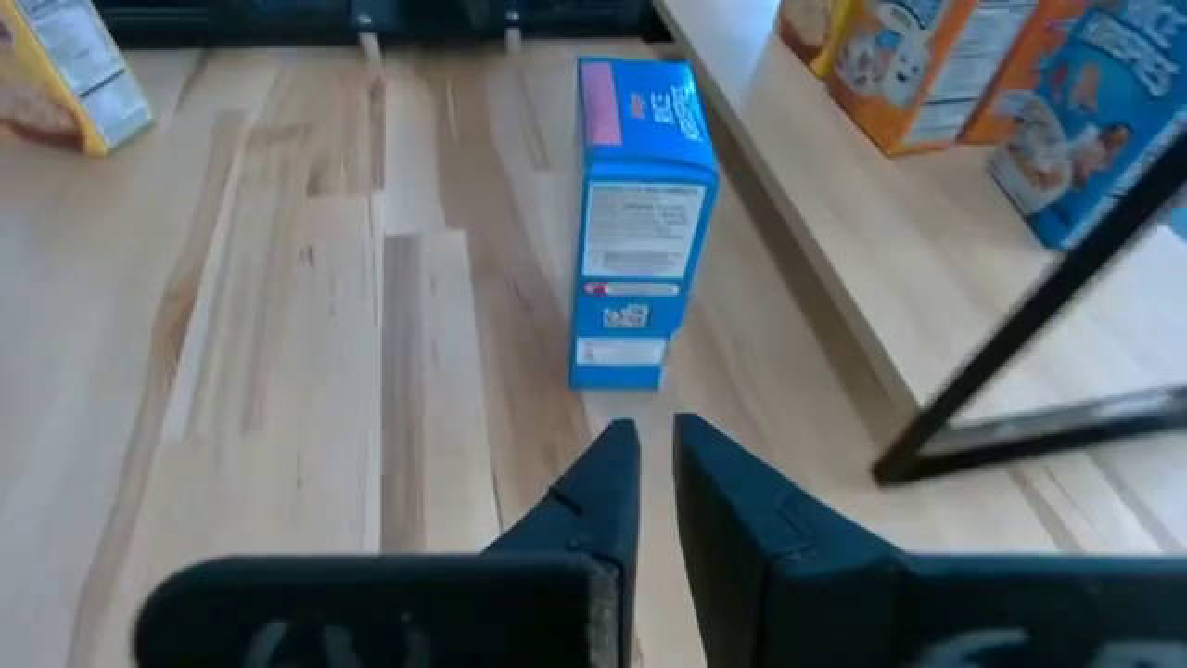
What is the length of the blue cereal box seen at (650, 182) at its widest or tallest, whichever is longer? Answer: approx. 13.6 cm
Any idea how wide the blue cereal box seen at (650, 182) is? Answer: approx. 4.2 cm
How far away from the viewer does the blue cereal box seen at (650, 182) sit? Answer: approx. 19.0 cm
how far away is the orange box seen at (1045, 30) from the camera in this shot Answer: approx. 29.6 cm
